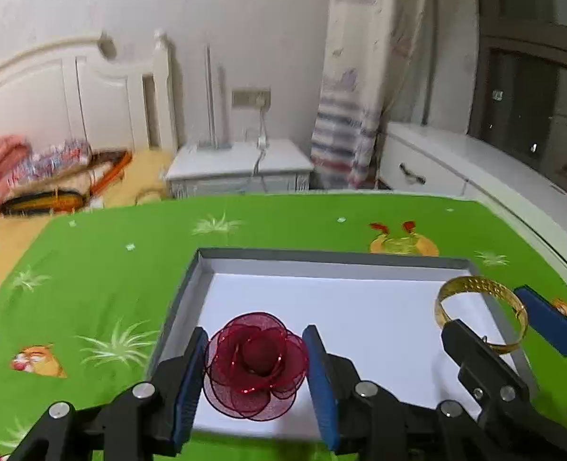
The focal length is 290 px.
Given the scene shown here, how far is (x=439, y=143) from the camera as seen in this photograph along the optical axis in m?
0.66

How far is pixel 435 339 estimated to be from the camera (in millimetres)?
222

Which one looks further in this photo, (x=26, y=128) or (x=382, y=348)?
(x=26, y=128)

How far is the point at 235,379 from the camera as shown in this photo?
3.86 inches

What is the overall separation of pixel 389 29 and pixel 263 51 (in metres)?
0.65

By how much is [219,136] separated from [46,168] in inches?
30.80

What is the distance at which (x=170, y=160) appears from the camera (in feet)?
3.75

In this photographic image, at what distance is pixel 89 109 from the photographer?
1055mm

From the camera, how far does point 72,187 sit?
79.0 centimetres

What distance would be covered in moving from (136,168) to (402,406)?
117.2 cm

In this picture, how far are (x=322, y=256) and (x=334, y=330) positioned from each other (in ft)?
0.24

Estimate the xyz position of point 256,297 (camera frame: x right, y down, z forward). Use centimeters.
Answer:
(-2.4, 6.1, 26.0)

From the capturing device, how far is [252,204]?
41.8 cm

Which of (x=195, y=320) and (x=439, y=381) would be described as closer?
(x=439, y=381)

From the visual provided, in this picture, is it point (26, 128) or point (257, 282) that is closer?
point (257, 282)

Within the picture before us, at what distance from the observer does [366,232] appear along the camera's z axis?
369mm

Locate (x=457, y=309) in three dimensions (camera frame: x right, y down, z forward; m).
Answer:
(0.180, 0.074, 0.253)

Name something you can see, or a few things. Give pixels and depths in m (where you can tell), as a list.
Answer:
- green cartoon-print cloth (105, 284): 0.264 m
- white floor (352, 302): 0.258 m
- white cabinet (494, 175): 0.482 m
- bangle (480, 293)
